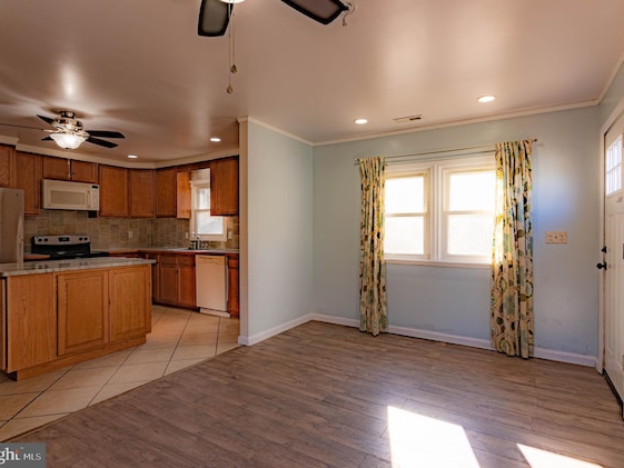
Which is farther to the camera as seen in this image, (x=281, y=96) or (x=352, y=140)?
(x=352, y=140)

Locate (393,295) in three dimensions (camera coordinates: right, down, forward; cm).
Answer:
(101, 76, 415)

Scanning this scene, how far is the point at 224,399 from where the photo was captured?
2573 mm

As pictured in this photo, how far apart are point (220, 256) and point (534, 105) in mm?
4272

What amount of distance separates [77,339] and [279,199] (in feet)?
8.12

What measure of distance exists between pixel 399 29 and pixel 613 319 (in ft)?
9.20

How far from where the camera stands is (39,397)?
2.64 m

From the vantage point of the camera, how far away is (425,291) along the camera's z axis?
12.9ft

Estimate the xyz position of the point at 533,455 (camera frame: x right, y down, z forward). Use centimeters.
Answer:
(126, 126, 187)

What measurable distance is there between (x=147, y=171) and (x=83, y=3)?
187 inches

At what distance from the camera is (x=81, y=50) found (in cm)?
237

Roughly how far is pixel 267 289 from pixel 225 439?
203cm

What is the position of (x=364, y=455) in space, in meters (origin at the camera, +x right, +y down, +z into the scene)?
(0.30, 1.25, 1.90)

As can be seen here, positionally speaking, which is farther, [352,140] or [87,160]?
[87,160]

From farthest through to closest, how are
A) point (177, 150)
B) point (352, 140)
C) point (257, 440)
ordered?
point (177, 150), point (352, 140), point (257, 440)

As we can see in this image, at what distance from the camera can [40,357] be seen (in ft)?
9.81

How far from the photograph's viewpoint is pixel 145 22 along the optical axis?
2033 mm

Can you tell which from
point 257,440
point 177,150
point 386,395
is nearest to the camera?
point 257,440

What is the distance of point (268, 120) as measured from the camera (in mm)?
3870

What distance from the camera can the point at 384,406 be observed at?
2441mm

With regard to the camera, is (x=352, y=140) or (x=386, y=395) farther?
(x=352, y=140)

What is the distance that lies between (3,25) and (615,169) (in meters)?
4.32

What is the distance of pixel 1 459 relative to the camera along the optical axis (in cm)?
186
